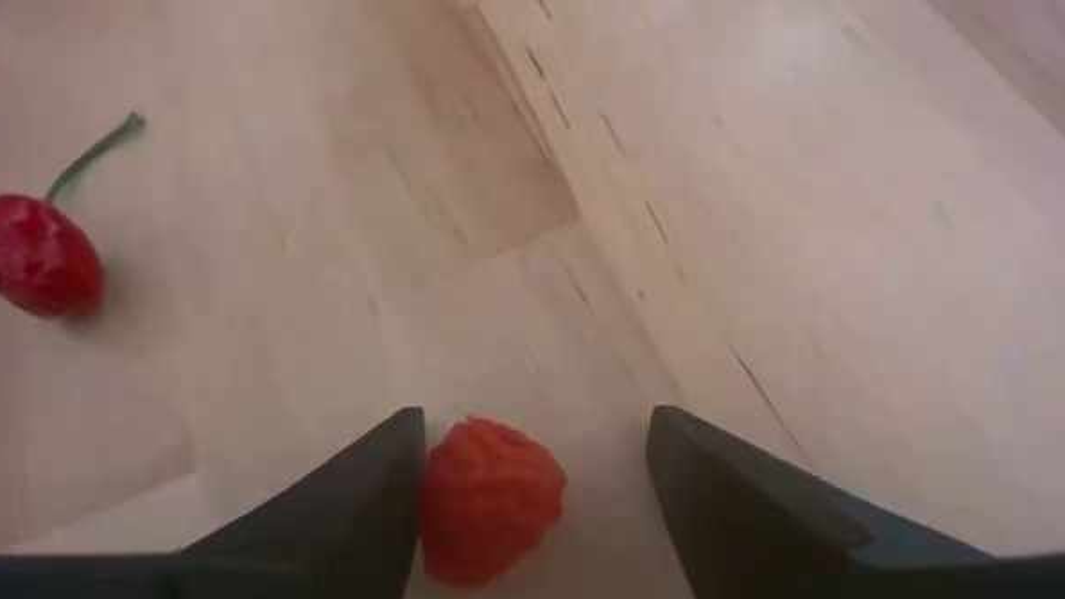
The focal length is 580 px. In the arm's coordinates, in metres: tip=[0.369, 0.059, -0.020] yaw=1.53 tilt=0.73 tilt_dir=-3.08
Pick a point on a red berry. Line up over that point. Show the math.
Red berry: pixel (492, 499)
Going straight down, the gripper lands at: (548, 427)
Offset right in the picture ≈ -0.008 m
Offset up in the picture ≈ -0.014 m
Picture right, in the arm's axes = (cos(yaw), sin(yaw)) = (cos(1.53), sin(1.53)) = (0.041, 0.999)
Picture up, in the arm's axes = (-sin(yaw), cos(yaw)) = (-0.999, 0.041)
Move = offset right · picture right + offset up · picture up = -0.008 · (0.041, 0.999) + (-0.014) · (-0.999, 0.041) = (0.014, -0.009) m
Target = tip + move = (0.369, 0.059) + (0.014, -0.009) = (0.383, 0.050) m
Length of the move = √(0.014² + (-0.009)²) = 0.017 m
Already lined up (within 0.02 m)? 0.017 < 0.02, so yes
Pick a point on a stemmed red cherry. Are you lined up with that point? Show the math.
Stemmed red cherry: pixel (29, 253)
Going straight down, the gripper lands at: (548, 427)
Offset right in the picture ≈ -0.094 m
Offset up in the picture ≈ 0.028 m
Picture right, in the arm's axes = (cos(yaw), sin(yaw)) = (cos(1.53), sin(1.53)) = (0.041, 0.999)
Picture up, in the arm's axes = (-sin(yaw), cos(yaw)) = (-0.999, 0.041)
Move = offset right · picture right + offset up · picture up = -0.094 · (0.041, 0.999) + 0.028 · (-0.999, 0.041) = (-0.032, -0.093) m
Target = tip + move = (0.369, 0.059) + (-0.032, -0.093) = (0.337, -0.034) m
Length of the move = √((-0.032)² + (-0.093)²) = 0.098 m
Lined up (within 0.02 m)? 0.098 ≥ 0.02, so no
